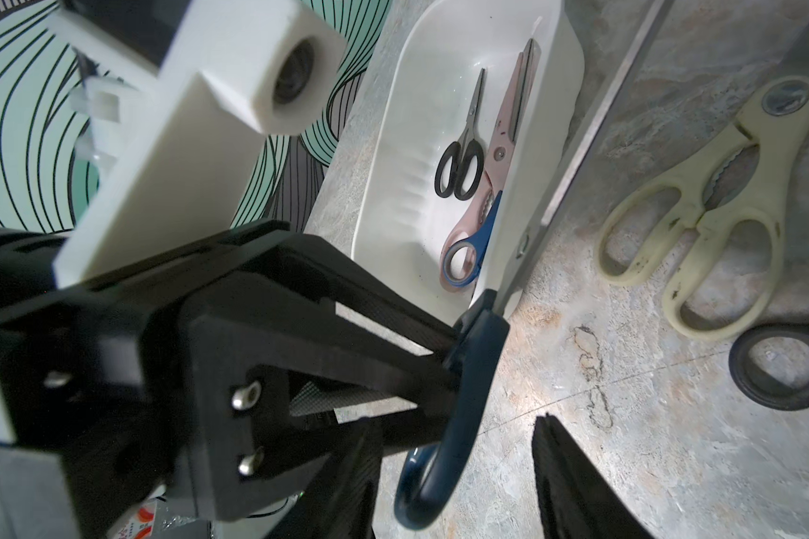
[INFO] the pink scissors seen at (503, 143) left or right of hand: right
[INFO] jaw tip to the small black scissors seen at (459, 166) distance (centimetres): 23.4
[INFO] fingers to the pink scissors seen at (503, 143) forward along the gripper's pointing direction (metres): 0.196
